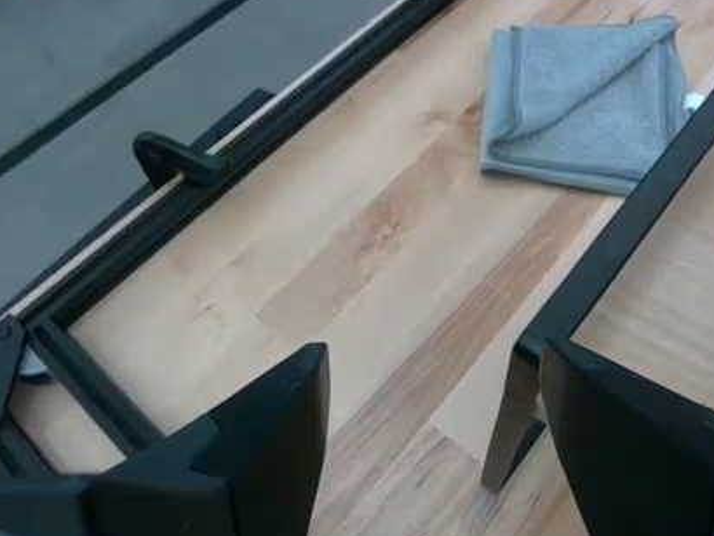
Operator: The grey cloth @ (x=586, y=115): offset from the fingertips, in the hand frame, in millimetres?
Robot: 144 mm right / 17 mm up / 344 mm forward
